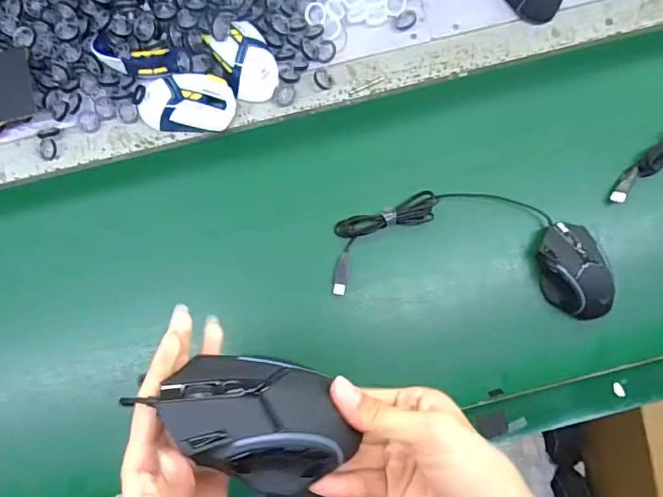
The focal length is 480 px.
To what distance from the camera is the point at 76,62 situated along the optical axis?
0.56m

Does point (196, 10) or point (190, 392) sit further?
point (196, 10)

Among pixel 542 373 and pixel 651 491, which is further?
pixel 651 491

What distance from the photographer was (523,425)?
1.924ft

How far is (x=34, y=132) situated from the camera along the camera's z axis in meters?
0.55

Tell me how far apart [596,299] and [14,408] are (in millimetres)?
698

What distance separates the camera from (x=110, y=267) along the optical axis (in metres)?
0.64

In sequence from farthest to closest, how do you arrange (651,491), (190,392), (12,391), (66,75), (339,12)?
(651,491), (339,12), (66,75), (12,391), (190,392)

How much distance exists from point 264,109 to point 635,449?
0.95 m

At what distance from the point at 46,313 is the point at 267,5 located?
0.48m

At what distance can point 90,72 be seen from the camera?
1.874 feet

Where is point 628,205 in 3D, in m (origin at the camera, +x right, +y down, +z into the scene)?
(0.352, -0.045, 0.651)

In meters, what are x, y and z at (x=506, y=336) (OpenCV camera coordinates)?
(0.207, 0.111, 0.609)

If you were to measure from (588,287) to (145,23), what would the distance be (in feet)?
1.96

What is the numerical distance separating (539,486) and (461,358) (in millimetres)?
692

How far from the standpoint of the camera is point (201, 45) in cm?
58.7

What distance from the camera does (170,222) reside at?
70.2 cm

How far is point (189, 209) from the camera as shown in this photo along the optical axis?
0.71m

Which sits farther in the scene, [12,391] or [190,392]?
[12,391]

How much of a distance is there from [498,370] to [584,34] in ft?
1.43

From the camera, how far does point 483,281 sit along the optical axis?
2.011 feet

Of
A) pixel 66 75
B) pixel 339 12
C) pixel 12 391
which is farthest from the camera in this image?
pixel 339 12

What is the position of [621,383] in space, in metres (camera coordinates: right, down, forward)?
(0.339, 0.166, 0.613)
